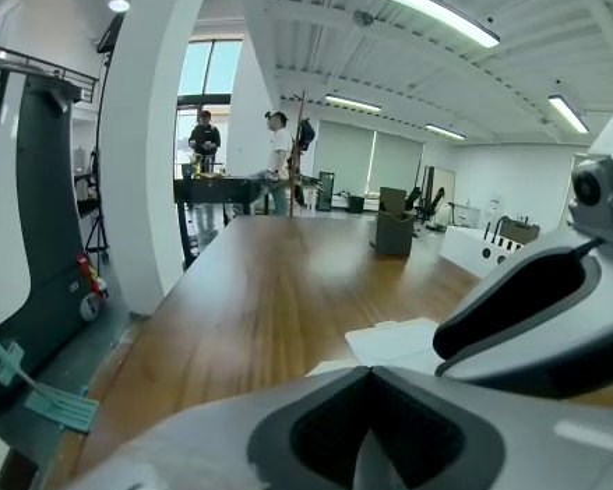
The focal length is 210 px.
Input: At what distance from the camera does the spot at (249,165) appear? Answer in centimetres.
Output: 557.4 cm.
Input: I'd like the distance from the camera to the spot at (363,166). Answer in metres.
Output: 5.105 m.
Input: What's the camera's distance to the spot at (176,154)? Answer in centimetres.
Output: 572.9 cm.
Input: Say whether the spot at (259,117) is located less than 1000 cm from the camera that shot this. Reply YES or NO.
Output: YES.
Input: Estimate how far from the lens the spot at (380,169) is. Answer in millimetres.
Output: 5067 mm.
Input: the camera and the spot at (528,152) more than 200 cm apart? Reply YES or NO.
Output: YES.
